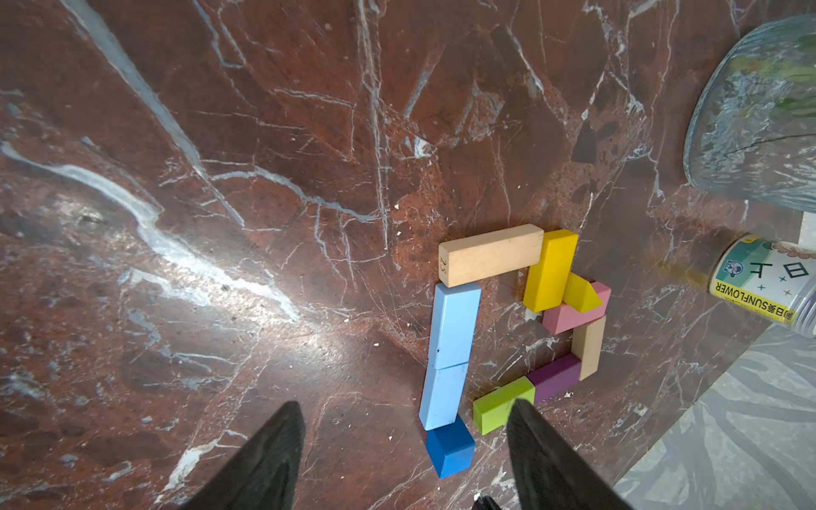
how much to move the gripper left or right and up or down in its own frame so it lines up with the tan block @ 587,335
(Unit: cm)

17.6 centimetres to the right; 10.3 centimetres down

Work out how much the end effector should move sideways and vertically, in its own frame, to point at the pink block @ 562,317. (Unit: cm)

13.5 centimetres to the right; 7.0 centimetres down

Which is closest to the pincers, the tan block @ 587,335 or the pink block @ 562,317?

The pink block

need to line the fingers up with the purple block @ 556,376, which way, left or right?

Right

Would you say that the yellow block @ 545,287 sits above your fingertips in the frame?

Yes

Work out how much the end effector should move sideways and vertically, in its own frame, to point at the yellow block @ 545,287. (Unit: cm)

10.9 centimetres to the right; 3.6 centimetres down

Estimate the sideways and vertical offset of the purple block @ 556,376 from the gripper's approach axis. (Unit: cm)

15.0 centimetres to the right; 14.3 centimetres down

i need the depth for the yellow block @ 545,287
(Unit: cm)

22.6 centimetres

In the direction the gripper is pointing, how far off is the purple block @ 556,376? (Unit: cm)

14.1 centimetres

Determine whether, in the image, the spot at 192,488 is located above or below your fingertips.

Below

